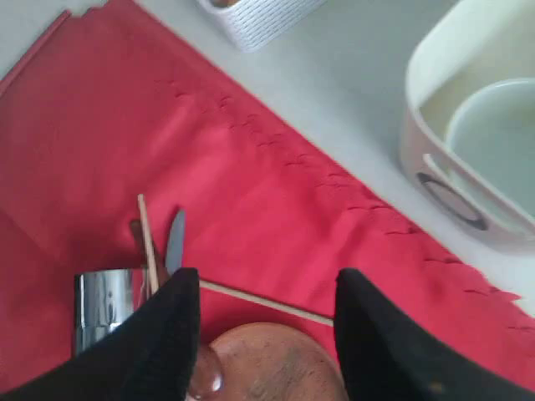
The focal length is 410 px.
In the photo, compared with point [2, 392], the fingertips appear higher.
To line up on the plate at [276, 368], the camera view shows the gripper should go down.
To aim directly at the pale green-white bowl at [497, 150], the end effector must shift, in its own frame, down.
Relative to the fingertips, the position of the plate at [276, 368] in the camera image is lower.
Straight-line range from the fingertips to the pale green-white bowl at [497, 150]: 0.332 m.
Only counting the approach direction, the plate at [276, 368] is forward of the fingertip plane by 0.178 m.
